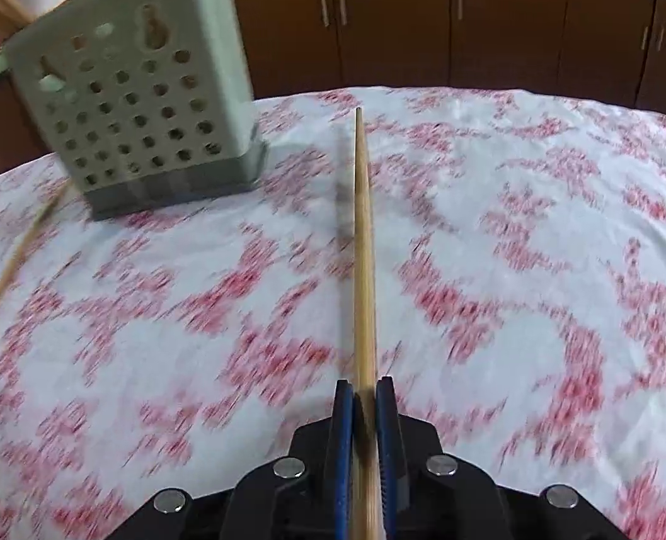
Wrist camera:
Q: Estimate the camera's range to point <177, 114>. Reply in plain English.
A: Its depth is about 0.183 metres.
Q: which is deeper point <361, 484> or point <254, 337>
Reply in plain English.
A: Point <254, 337> is farther.
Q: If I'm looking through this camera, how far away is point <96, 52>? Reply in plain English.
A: About 0.147 metres from the camera.
